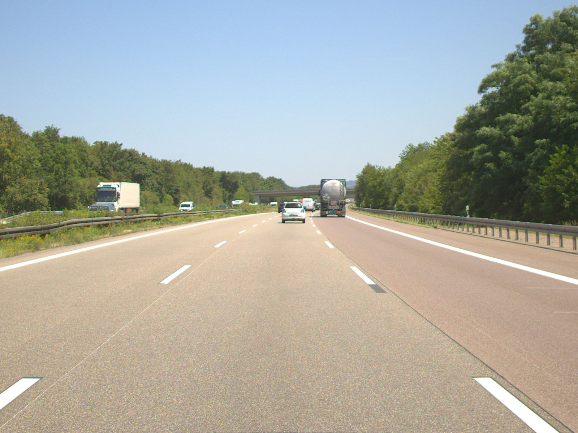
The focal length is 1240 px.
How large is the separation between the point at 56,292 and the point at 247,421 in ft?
39.6

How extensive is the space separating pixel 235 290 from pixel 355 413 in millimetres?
11871

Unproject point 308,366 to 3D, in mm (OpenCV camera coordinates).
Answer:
(180, 1395, 11588)

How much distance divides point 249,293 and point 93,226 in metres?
32.2

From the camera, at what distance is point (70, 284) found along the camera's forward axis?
2248 cm

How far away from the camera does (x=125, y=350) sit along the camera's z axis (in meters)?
12.6

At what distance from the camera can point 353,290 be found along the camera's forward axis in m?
21.5

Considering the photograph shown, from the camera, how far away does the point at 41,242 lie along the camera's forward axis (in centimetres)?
3766

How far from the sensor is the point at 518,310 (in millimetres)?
17507

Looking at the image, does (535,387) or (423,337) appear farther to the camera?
(423,337)

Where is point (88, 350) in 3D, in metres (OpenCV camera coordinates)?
(-2.03, 1.35, 12.53)

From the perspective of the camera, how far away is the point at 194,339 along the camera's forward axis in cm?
1360

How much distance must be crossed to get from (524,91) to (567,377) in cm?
6959

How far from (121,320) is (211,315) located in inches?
55.5

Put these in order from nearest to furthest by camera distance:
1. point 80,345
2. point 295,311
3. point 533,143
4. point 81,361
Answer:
point 81,361
point 80,345
point 295,311
point 533,143

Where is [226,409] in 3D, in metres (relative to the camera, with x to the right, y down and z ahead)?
(-0.45, 1.40, 9.05)

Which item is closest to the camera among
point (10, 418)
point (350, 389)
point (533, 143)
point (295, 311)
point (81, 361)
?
point (10, 418)

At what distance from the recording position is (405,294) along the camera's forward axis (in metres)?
20.3

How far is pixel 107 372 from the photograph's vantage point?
11.0 metres

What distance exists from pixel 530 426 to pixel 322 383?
2.39 meters

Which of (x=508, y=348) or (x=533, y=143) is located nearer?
(x=508, y=348)

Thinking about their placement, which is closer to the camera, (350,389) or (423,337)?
(350,389)

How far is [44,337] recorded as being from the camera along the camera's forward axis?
13.7m
